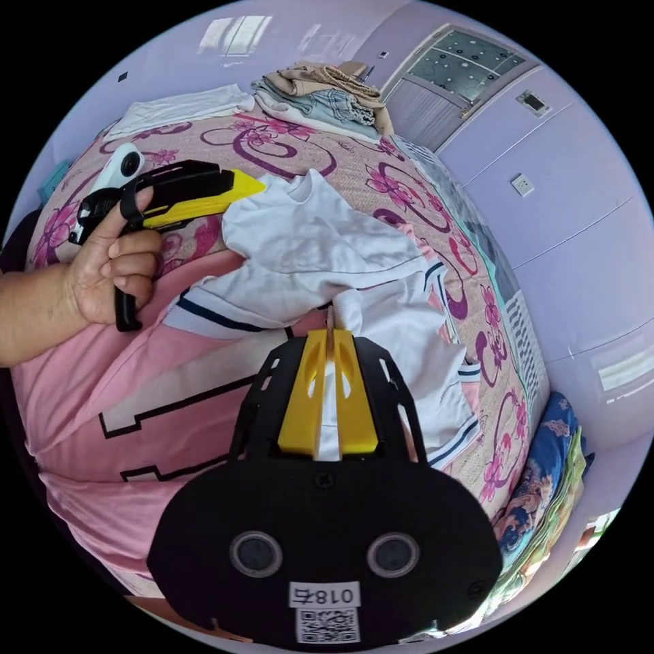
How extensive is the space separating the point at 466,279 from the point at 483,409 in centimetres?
27.7

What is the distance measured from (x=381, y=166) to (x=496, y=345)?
53.7cm

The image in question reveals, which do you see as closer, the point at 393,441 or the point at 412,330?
the point at 393,441

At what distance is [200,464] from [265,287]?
168 millimetres

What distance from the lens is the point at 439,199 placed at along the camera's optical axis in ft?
1.56

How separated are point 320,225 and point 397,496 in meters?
0.26

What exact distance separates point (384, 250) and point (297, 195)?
0.15m

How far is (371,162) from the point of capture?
355 mm

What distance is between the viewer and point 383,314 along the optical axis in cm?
19.9

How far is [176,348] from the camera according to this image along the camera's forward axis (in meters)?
0.13

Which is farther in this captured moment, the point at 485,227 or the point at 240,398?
the point at 485,227

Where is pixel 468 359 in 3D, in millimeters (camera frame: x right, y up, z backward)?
(252, -46, -289)

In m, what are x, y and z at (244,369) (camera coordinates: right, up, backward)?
(-0.071, -0.030, -0.153)

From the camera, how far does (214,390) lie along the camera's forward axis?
139mm

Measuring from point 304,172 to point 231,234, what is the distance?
0.689ft

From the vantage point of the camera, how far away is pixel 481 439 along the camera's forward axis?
0.849 feet

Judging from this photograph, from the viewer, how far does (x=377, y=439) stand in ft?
0.20

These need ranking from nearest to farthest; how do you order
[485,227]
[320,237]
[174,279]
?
[174,279] → [320,237] → [485,227]

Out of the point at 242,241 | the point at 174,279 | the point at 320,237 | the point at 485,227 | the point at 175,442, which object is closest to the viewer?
the point at 175,442

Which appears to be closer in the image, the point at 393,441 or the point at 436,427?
the point at 393,441

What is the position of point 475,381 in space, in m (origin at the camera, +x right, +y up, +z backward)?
(0.249, -0.079, -0.261)

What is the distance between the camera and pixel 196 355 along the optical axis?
0.459 ft

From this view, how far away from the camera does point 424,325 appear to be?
0.739ft
